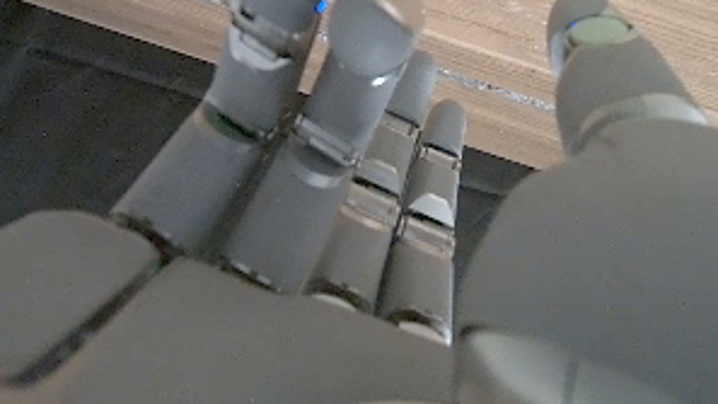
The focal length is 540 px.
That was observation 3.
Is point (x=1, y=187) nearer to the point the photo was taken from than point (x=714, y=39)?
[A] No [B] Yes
A
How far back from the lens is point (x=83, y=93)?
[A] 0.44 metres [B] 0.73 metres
B
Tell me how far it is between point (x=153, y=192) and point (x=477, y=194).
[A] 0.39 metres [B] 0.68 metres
B
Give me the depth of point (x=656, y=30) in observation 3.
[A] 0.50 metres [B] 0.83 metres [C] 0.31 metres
C
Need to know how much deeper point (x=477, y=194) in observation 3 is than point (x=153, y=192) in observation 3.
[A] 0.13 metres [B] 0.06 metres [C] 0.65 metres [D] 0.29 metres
C
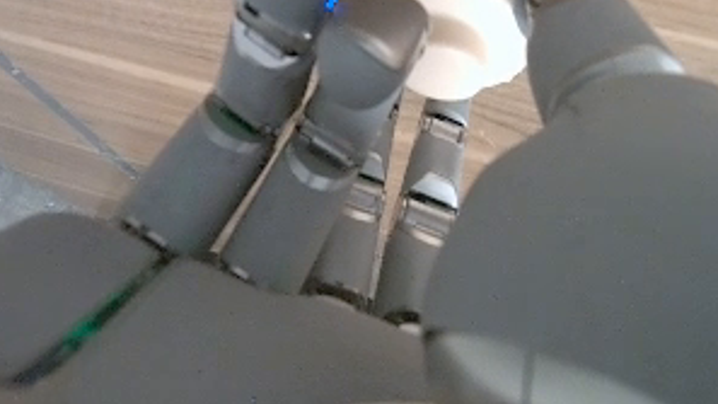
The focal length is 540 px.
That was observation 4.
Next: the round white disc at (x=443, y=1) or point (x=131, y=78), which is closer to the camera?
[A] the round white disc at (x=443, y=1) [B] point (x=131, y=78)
A
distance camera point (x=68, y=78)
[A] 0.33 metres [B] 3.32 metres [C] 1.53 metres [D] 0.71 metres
A
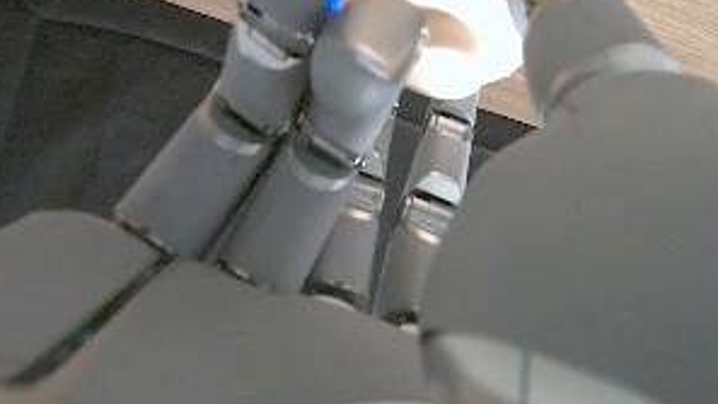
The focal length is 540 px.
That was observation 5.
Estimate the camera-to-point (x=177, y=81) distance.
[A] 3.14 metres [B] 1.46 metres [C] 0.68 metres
C
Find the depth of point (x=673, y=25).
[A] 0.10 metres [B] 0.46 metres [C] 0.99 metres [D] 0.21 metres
B
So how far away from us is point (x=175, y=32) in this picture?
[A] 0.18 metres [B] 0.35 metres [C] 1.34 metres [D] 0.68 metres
D
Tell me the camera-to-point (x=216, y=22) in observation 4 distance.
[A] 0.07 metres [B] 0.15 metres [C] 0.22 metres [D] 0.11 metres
C
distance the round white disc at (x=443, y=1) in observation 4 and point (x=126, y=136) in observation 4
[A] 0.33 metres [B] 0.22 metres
A
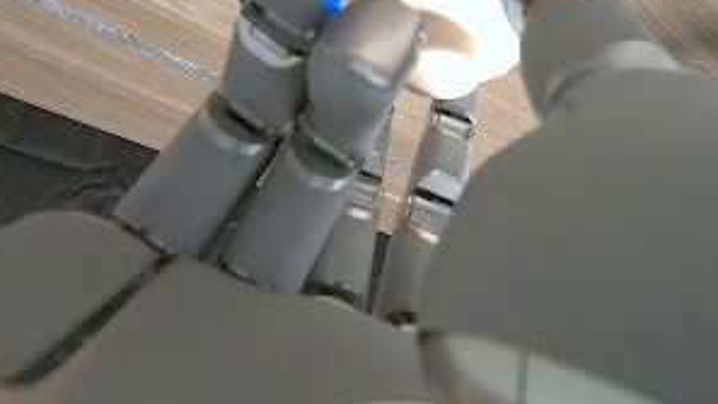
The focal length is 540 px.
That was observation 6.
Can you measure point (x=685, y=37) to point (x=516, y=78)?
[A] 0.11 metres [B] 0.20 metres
A
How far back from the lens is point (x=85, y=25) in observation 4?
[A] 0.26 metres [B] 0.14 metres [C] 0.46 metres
A
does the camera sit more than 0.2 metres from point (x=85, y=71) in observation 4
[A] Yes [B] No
A
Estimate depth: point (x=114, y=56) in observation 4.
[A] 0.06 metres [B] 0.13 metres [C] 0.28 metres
C
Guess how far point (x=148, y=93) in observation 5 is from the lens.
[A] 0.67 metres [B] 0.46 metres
A
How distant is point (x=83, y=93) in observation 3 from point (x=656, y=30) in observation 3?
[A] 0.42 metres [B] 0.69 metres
B
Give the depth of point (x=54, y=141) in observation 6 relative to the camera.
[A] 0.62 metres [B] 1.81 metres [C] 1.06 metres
A
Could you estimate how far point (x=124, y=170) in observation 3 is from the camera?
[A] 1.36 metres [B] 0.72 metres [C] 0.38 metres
B
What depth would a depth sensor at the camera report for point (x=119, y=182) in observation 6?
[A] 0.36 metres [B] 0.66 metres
B
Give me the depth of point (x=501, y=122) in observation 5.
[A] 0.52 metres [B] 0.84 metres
B
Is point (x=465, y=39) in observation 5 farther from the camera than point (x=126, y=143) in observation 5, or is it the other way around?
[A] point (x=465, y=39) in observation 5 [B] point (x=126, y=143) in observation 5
B
